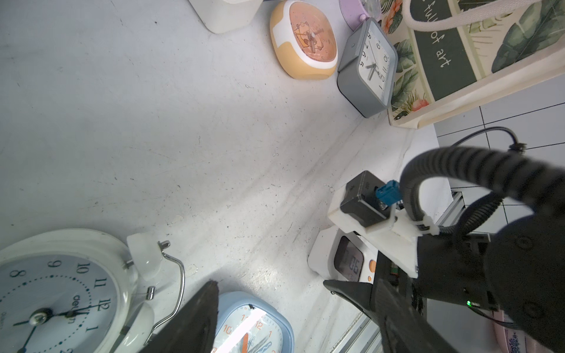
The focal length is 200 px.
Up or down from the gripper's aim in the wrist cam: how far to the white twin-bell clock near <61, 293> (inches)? 0.7 in down
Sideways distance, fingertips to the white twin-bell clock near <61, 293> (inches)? 5.1 in left
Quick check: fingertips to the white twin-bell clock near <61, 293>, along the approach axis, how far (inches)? around 0.4 in
